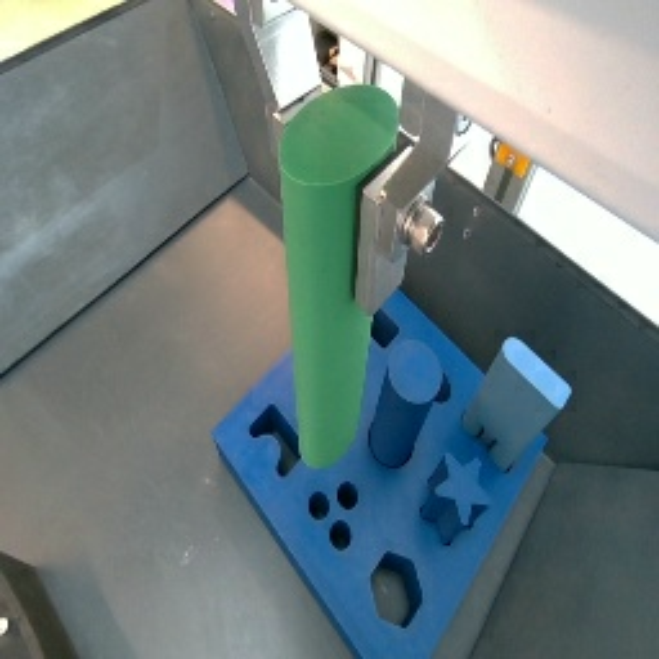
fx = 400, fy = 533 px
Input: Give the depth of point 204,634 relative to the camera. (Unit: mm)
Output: Roughly 351 millimeters.
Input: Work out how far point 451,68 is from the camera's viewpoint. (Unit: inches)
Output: Roughly 3.0 inches.
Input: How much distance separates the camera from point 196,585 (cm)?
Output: Roughly 36.7 centimeters.
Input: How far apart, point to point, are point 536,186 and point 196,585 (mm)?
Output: Roughly 492 millimeters.
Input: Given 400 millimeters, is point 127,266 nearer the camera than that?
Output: No.
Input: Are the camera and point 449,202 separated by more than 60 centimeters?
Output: No.
